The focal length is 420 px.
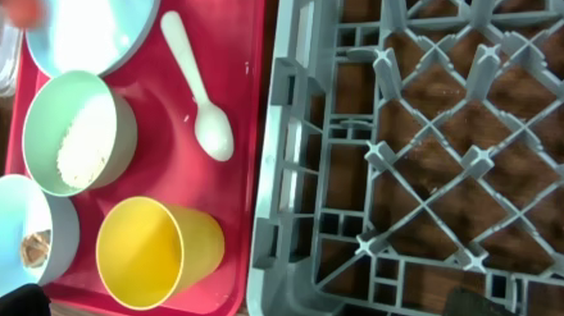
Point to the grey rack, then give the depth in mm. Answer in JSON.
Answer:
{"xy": [454, 115], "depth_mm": 304}

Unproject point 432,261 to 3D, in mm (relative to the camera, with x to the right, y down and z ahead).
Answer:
(99, 69, 287)

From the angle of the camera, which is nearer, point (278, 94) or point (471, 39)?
point (278, 94)

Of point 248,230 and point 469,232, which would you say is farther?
point 248,230

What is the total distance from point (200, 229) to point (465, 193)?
189mm

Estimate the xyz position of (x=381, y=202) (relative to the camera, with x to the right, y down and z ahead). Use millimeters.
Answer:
(71, 32, 308)

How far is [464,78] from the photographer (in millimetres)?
299

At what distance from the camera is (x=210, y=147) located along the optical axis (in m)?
0.359

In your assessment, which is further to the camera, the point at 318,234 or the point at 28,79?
the point at 28,79

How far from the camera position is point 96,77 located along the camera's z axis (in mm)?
363

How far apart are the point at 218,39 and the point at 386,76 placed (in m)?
0.173

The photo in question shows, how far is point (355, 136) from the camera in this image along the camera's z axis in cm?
31.9

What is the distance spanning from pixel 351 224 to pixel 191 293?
0.502 ft

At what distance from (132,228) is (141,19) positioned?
21.7 cm

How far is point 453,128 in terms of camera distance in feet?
0.998

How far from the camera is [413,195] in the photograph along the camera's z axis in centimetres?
29.5

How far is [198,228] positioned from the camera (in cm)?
30.8

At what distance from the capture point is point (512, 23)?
292mm
